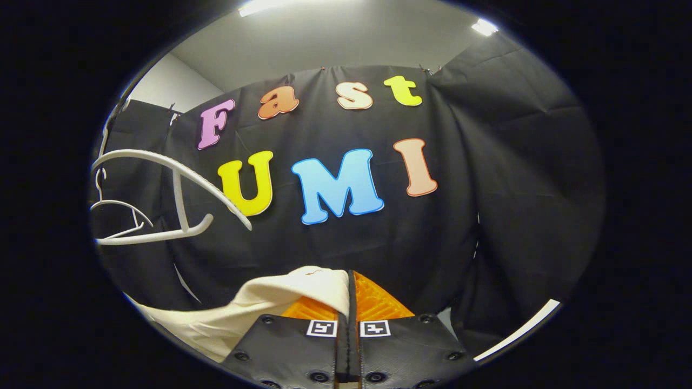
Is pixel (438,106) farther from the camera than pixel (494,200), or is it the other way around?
Pixel (438,106)

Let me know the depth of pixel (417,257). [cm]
Approximately 74.3 centimetres

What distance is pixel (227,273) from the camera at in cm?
Approximately 66.8 centimetres

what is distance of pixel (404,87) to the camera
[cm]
Approximately 76.2 centimetres

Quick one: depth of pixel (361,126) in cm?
Approximately 72.8 centimetres

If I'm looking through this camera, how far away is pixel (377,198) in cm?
Approximately 71.8 centimetres

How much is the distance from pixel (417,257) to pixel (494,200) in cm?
Approximately 49.1 centimetres

